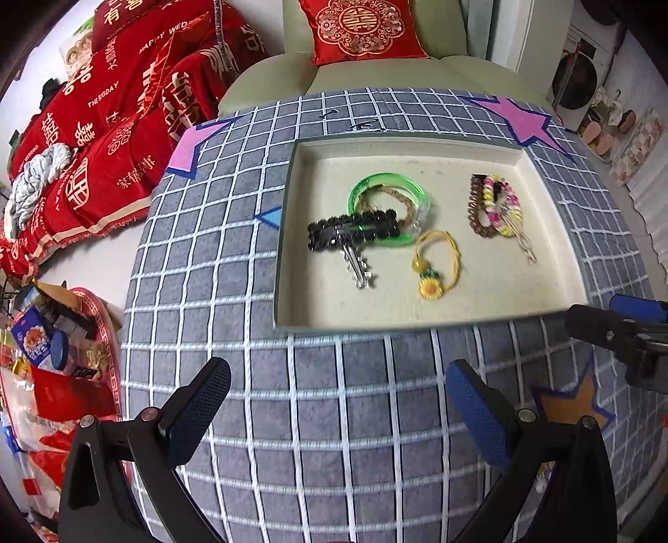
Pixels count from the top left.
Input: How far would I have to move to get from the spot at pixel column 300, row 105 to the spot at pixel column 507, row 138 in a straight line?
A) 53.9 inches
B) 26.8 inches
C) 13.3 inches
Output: C
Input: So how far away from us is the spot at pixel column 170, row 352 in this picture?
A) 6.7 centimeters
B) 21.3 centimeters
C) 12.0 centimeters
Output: B
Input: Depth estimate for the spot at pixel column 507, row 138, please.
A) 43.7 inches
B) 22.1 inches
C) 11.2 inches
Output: C
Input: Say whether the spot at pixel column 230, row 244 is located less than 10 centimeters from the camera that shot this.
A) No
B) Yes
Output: A
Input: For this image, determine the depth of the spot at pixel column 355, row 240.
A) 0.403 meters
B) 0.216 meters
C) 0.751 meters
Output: B
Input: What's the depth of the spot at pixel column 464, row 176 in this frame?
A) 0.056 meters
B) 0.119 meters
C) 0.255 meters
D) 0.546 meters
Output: C
